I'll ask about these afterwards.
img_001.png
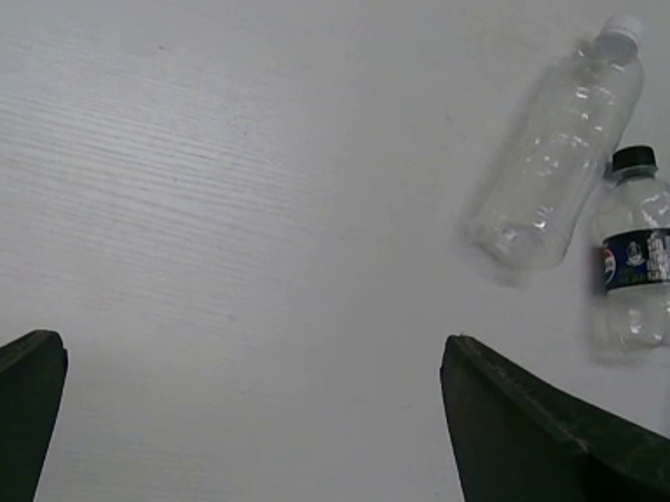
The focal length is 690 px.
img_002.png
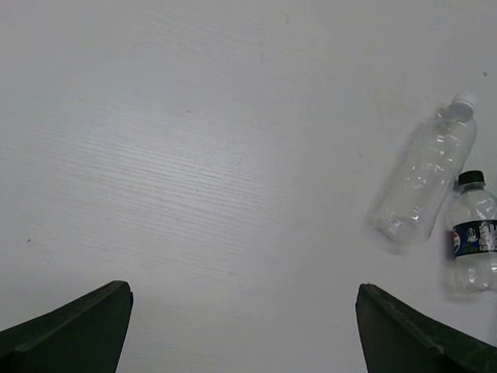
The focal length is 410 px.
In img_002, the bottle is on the right.
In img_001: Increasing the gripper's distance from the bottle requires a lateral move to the left.
